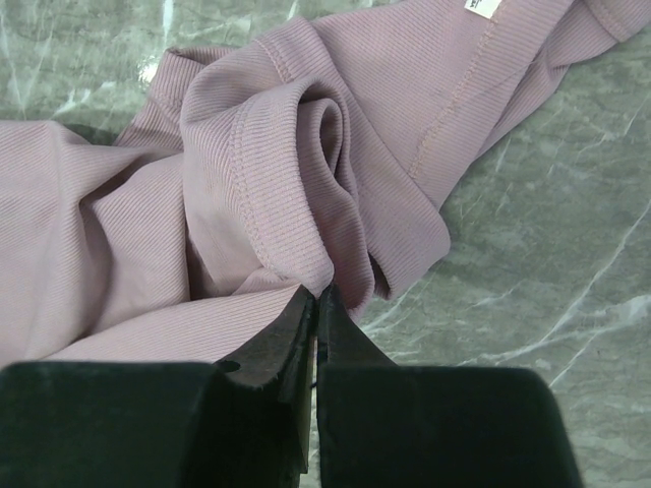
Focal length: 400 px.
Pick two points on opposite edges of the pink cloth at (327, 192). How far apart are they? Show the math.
True span ≈ 12.9 cm
Edges: (285, 25), (359, 316)
Apparent span = √((359 - 285)² + (316 - 25)²) = 300 px
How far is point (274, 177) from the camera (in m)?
0.138
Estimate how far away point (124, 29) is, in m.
0.201
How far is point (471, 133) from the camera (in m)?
0.178
